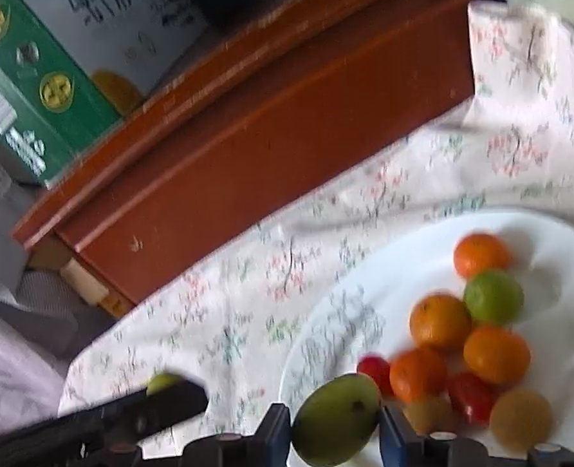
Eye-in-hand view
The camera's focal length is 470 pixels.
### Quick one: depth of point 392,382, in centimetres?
Maybe 23 cm.

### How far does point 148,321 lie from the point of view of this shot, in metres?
The depth is 0.47 m.

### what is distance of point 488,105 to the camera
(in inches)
I'd estimate 14 in.

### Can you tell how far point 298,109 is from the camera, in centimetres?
Its depth is about 38 cm.

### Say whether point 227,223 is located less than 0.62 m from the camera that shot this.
Yes

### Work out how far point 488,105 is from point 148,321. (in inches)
Approximately 15 in.

